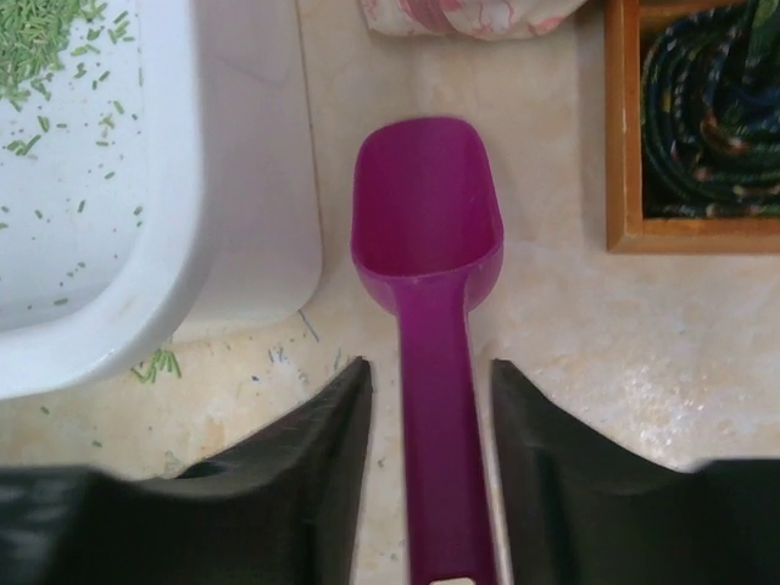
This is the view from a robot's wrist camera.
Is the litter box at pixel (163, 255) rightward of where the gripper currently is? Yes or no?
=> no
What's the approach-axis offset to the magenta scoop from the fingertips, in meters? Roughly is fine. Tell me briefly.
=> Close to 0.07 metres.
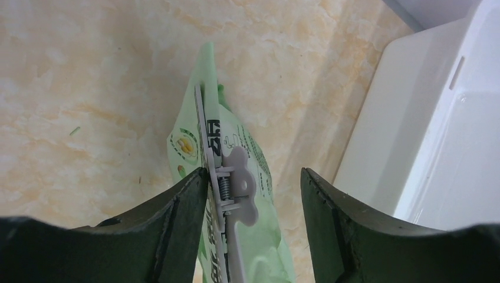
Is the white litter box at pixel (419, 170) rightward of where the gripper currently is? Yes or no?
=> yes
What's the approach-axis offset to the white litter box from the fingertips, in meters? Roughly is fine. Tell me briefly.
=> Close to 0.08 metres.
